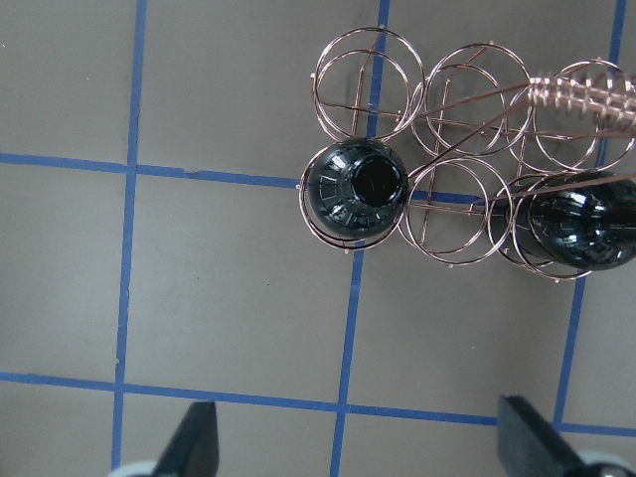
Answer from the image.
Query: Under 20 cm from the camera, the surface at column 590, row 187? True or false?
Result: False
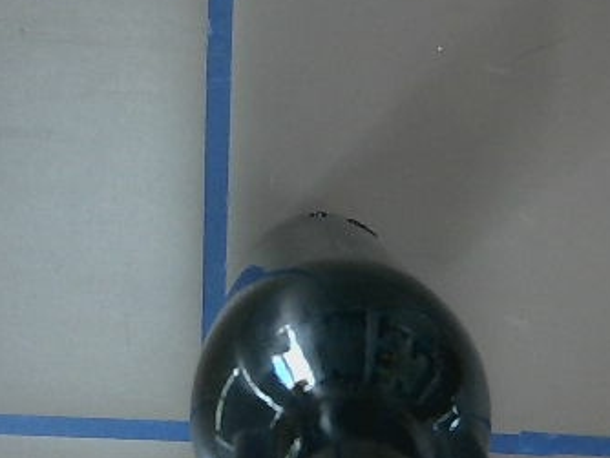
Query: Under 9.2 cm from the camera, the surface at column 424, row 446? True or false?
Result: False
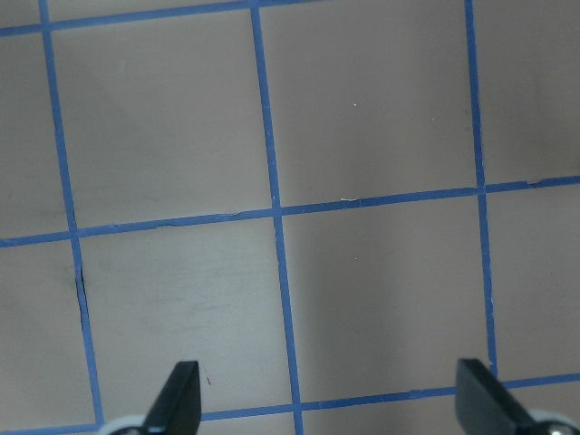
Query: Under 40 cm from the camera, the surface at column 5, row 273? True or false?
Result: False
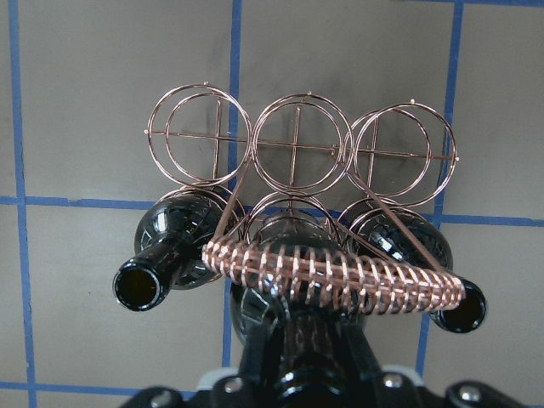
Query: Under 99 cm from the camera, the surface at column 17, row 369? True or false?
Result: True
